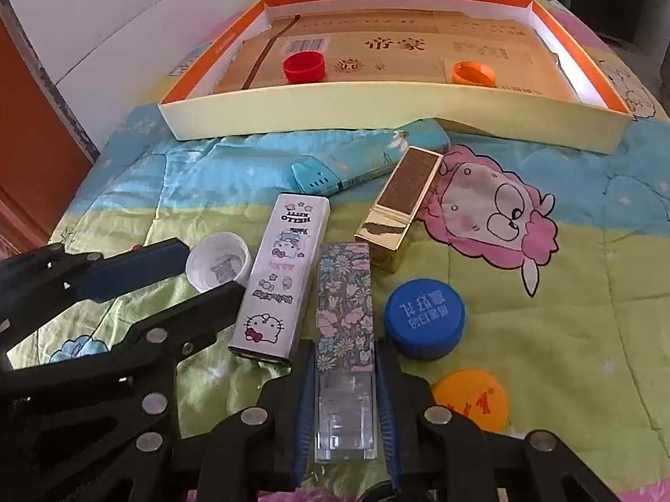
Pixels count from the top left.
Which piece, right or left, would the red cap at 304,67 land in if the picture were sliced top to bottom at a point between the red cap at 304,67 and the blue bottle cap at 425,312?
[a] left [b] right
a
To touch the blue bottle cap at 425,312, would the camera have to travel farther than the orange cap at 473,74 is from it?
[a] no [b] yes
a
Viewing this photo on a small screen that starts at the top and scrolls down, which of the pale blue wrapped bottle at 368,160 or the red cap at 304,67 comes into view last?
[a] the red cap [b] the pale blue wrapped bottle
b
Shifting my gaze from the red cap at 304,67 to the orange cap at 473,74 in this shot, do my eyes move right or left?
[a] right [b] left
a
